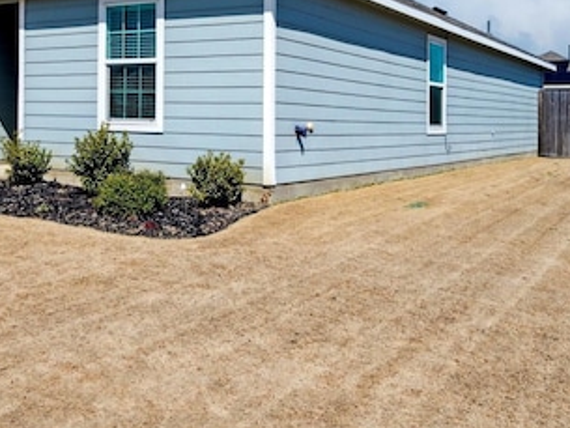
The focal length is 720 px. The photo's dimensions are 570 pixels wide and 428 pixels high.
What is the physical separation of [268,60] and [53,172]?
403 centimetres

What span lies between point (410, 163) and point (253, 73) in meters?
5.54

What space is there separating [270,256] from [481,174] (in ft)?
31.1

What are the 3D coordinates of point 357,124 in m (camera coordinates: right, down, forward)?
(1.19, -1.49, 11.91)

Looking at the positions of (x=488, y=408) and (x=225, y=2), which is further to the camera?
(x=225, y=2)

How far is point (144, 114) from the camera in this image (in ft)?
33.9

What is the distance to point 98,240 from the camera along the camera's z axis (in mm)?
7410

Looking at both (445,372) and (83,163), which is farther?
(83,163)

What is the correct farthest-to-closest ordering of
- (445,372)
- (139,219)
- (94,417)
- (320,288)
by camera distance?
(139,219) > (320,288) > (445,372) > (94,417)

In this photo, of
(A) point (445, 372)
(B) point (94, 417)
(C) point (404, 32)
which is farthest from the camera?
(C) point (404, 32)

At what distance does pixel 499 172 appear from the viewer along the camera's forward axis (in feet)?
52.4

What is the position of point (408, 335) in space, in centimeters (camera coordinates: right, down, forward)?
(84, 82, 506)

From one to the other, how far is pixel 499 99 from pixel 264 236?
43.7 ft

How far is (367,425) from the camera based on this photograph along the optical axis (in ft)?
12.3

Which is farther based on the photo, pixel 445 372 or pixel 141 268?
pixel 141 268

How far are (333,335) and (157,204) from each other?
4381mm

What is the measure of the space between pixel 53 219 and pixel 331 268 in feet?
12.1

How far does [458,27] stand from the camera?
50.5 feet

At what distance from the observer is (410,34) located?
45.5 ft

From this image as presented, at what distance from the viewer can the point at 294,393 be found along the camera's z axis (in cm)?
410

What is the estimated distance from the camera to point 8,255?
6.73 metres

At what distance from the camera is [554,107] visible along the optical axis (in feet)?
76.2

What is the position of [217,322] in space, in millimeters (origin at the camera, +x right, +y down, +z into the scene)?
(-481, 763, 5176)
